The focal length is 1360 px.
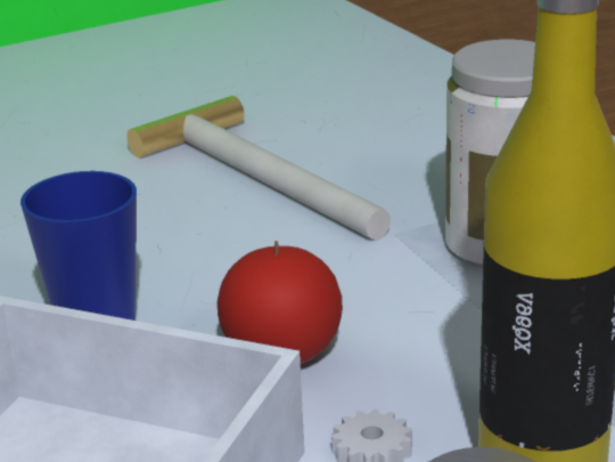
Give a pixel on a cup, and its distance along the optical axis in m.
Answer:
(88, 246), 0.892 m

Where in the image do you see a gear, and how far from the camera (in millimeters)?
[371,442], 810 millimeters

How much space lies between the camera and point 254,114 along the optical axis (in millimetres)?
1290

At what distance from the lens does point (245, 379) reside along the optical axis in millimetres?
805

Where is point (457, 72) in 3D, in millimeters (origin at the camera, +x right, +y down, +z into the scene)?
(106, -112, 964)

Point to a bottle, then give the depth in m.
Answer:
[556,253], 0.692 m

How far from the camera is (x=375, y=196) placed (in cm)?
112.7

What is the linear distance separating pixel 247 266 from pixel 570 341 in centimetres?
24.5

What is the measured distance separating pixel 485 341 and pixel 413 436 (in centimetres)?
11.1

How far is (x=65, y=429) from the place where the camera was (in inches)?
33.50

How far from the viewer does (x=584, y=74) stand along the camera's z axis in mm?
673

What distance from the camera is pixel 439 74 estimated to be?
136.2 cm

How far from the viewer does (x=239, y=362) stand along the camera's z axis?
0.801 meters

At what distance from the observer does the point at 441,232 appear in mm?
1067

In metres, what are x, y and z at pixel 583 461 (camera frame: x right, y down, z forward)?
(0.155, 0.129, 0.758)

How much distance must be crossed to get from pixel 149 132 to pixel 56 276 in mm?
318

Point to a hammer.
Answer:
(256,162)
